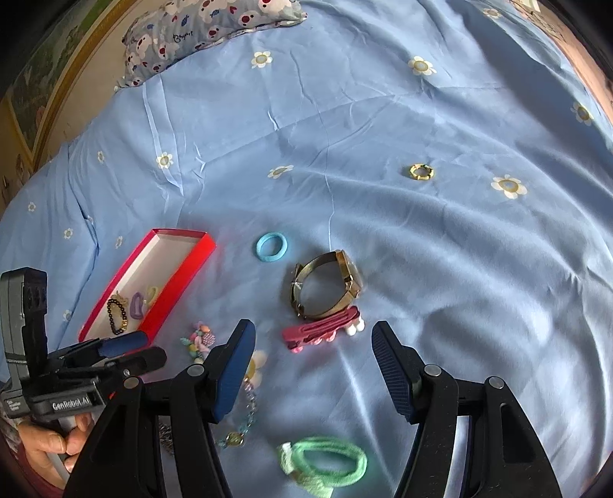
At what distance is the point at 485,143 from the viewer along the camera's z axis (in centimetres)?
24.7

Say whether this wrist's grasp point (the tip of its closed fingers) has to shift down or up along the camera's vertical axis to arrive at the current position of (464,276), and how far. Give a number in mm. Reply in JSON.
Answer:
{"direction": "up", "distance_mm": 26}

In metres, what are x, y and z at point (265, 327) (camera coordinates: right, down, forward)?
(-0.040, 0.056, 0.196)

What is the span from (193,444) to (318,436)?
0.333 ft

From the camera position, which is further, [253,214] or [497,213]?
[253,214]

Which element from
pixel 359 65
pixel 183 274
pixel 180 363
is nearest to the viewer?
pixel 180 363

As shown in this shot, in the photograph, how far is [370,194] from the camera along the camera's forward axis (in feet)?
0.782

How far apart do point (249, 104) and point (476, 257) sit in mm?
491

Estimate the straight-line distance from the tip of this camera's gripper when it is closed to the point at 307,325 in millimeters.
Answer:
43

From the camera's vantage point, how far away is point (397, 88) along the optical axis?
312mm

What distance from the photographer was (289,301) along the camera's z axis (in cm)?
20.5

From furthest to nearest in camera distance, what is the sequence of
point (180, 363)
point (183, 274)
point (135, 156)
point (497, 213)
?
point (135, 156) > point (183, 274) > point (180, 363) > point (497, 213)

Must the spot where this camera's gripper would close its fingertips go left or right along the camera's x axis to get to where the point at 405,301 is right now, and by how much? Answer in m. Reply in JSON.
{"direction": "right", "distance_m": 0.067}

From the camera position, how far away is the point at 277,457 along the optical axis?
0.370 feet

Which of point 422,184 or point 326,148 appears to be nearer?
point 422,184

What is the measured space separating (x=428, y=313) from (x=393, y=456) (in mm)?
97

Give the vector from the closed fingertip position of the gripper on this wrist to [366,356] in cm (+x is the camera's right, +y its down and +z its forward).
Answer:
(3.5, 2.6, 1.7)

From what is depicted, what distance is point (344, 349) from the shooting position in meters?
0.155

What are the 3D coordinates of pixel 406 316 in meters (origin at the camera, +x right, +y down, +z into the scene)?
(0.067, 0.037, 0.153)

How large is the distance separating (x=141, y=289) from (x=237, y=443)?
323 millimetres

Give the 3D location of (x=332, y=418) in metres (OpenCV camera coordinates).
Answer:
(0.013, 0.097, 0.124)

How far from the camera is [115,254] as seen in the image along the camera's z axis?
527mm

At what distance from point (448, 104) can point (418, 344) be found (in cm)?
38.5

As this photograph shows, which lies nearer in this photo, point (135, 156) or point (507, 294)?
point (507, 294)

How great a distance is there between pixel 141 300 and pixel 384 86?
531 mm

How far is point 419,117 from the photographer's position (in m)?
0.300

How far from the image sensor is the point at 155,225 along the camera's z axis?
1.643 ft
